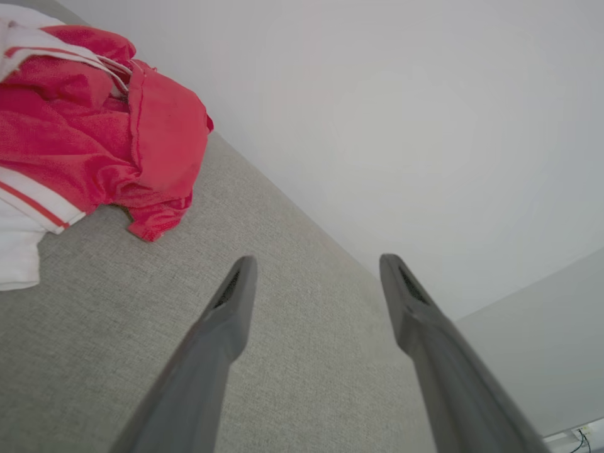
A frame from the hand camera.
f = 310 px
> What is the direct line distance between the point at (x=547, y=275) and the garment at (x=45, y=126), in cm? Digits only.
91.1
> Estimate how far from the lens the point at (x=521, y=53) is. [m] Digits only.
0.443
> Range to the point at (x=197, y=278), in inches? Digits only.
9.4
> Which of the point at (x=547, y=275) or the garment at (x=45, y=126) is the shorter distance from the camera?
garment at (x=45, y=126)
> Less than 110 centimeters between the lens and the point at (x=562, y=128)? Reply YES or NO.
YES
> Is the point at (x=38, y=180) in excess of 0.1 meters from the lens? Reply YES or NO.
YES
